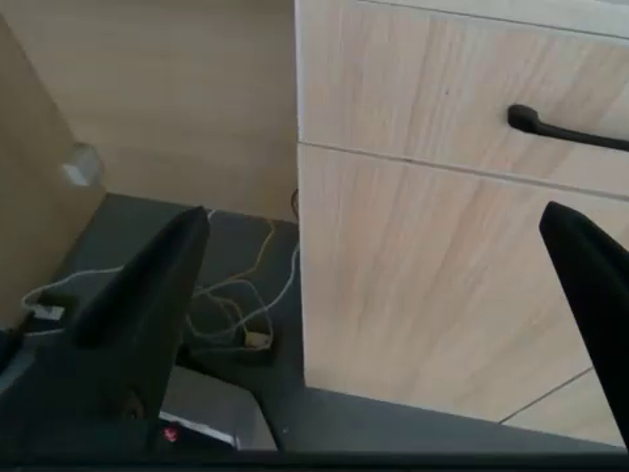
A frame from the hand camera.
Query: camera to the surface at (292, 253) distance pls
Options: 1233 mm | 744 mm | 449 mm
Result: 1233 mm
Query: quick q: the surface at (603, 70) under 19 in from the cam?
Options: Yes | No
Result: Yes
